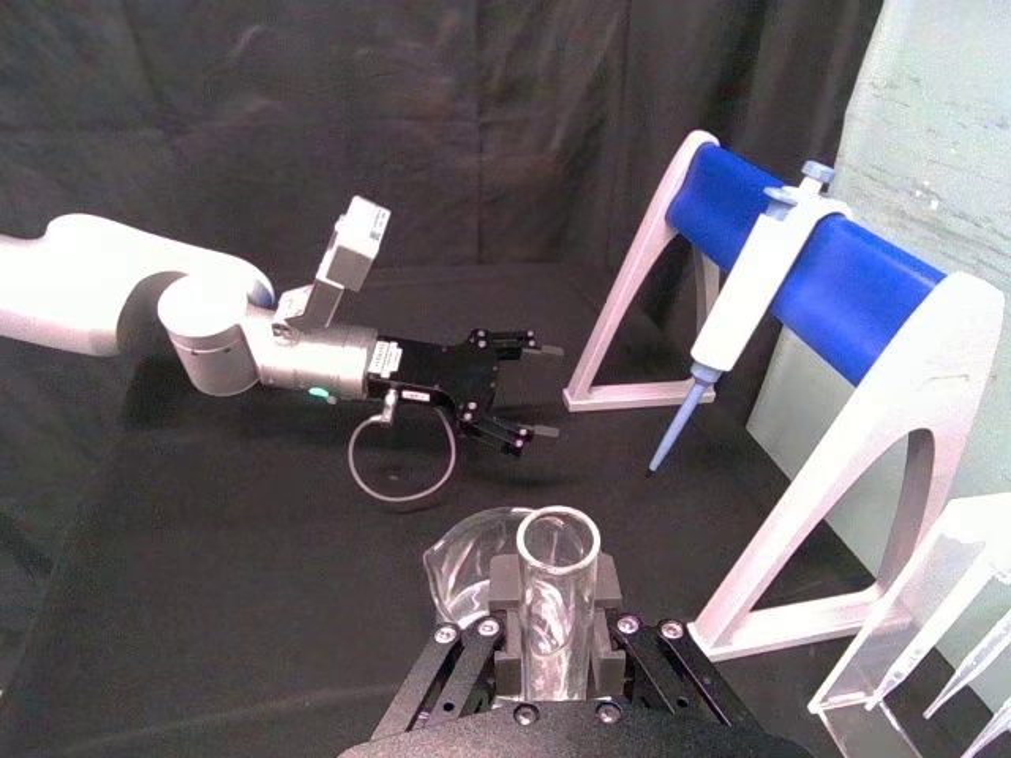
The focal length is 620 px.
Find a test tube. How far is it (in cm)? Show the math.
Position in the image: (556, 537)
Endpoints: (520, 603), (593, 603)
Apparent size = 593 − 520 = 73 px
Physical size ≈ 1.6 cm
Depth = focal length × physical size / apparent size = 620 × 1.6 / 73 = 13.6 cm
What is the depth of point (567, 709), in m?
0.102
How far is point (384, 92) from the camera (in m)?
0.749
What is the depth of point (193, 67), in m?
0.701
